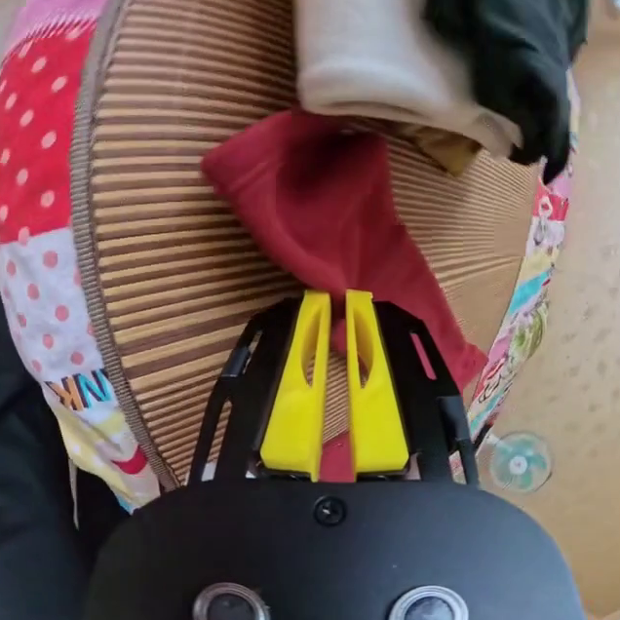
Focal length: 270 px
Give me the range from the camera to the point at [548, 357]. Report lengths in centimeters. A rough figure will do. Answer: Maybe 104 centimeters.
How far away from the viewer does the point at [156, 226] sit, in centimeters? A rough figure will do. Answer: That's 12 centimeters.
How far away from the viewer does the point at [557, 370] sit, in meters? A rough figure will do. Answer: Approximately 1.01 meters.
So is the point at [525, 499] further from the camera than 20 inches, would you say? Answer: Yes
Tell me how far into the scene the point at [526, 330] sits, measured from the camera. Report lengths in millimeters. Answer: About 867 millimeters.
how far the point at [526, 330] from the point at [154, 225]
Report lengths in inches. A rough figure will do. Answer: 47 inches or so.
